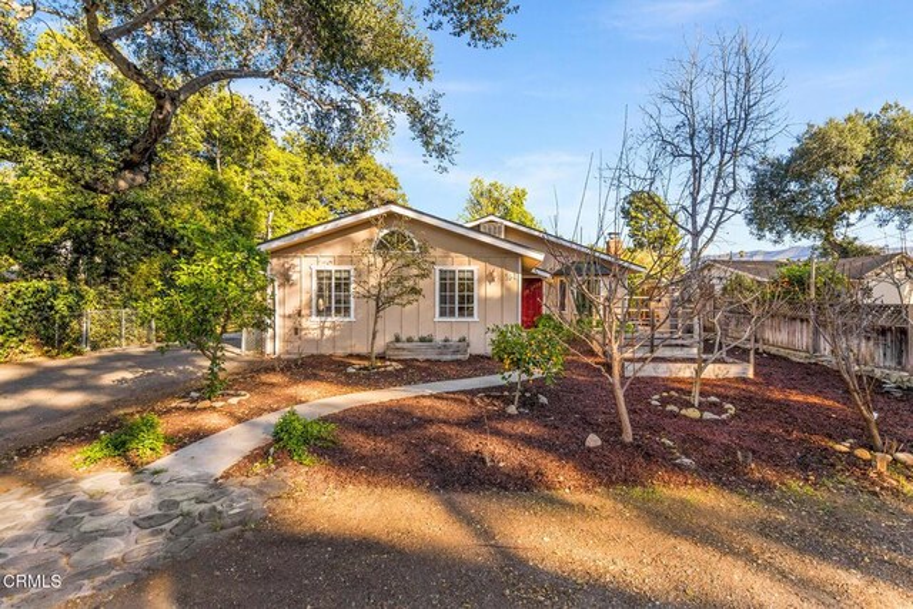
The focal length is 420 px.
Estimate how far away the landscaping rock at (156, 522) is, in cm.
345.7
